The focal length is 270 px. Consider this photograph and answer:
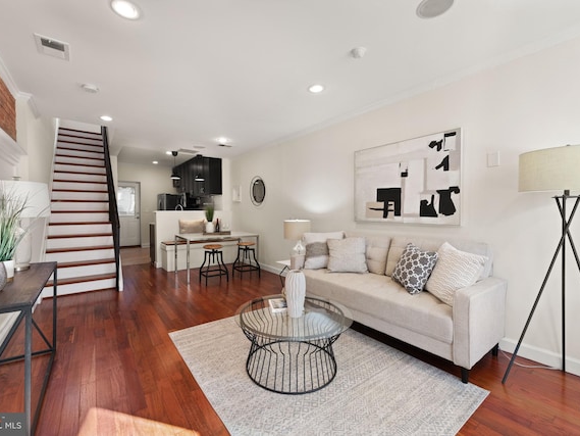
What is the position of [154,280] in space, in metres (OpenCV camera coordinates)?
(-2.33, 1.07, 4.54)

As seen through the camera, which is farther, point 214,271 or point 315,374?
point 214,271

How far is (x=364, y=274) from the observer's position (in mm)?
2968

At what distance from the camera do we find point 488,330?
209 centimetres

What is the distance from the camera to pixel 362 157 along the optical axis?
3475 mm

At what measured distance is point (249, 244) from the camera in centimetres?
497

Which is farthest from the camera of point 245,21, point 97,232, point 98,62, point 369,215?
point 97,232

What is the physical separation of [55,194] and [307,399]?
5.59 meters

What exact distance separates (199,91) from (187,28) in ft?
3.40

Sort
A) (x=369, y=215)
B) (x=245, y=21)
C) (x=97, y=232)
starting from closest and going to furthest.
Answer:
(x=245, y=21) → (x=369, y=215) → (x=97, y=232)

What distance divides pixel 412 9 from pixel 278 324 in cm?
229

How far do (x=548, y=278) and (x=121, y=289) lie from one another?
4926 millimetres

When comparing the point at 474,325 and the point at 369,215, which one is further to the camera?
the point at 369,215

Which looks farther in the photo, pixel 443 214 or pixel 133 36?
pixel 443 214

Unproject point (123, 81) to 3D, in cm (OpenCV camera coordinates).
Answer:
(-168, -138, 267)

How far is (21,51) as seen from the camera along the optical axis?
2157 mm

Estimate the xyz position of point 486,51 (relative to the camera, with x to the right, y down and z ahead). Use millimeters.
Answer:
(1612, -1365, 2276)

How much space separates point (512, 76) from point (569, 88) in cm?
39

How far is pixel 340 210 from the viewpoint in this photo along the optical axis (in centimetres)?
383

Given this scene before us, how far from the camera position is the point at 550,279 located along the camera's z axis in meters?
2.19

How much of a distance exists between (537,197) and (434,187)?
0.78 metres

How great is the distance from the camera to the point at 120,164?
7.93 meters

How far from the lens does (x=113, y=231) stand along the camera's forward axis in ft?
13.4
